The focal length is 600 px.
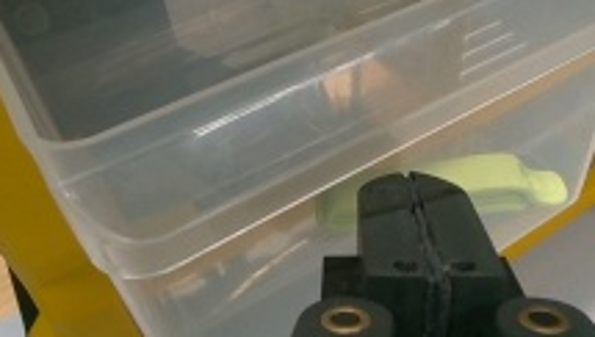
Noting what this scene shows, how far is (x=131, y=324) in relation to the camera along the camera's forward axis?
0.531 ft

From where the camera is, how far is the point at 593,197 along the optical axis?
29.2 centimetres

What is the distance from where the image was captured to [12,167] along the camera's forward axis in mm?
123

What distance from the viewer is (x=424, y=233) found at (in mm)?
94

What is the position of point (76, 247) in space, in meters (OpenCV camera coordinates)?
(-0.050, 0.018, 0.141)

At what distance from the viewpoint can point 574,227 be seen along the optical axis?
0.301 meters

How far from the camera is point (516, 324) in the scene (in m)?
0.071

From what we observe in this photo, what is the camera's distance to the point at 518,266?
288mm

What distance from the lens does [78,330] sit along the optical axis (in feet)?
0.500

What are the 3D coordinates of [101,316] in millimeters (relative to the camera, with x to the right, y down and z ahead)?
(-49, 38, 154)

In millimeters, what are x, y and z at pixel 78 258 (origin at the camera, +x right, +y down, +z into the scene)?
(-50, 21, 143)

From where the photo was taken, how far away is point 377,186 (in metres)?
0.127
